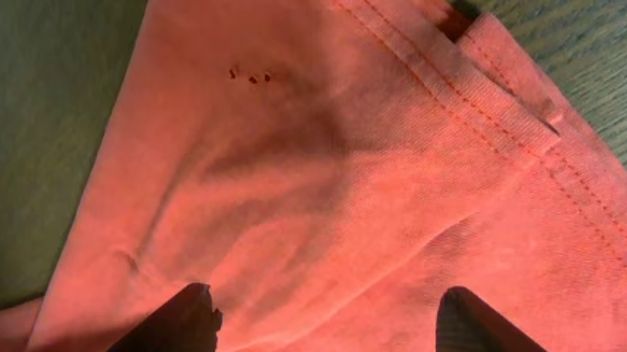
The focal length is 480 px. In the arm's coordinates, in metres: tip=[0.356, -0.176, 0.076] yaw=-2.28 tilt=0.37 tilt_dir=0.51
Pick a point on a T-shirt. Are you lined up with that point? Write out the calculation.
T-shirt: pixel (353, 165)
Going straight down, the gripper lands at: (404, 169)
Offset right in the picture ≈ -0.019 m
Offset up in the picture ≈ -0.001 m
Picture right, in the arm's axes = (cos(yaw), sin(yaw)) = (cos(-2.28), sin(-2.28)) = (-0.651, -0.759)
Picture up, in the arm's axes = (-sin(yaw), cos(yaw)) = (0.759, -0.651)
Move = offset right × picture right + offset up × picture up = -0.019 × (-0.651, -0.759) + (-0.001) × (0.759, -0.651) = (0.012, 0.015) m
Target = tip + move = (0.356, -0.176) + (0.012, 0.015) = (0.368, -0.161) m
Length of the move = √(0.012² + 0.015²) = 0.019 m
Lined up (within 0.02 m)? 0.019 < 0.02, so yes
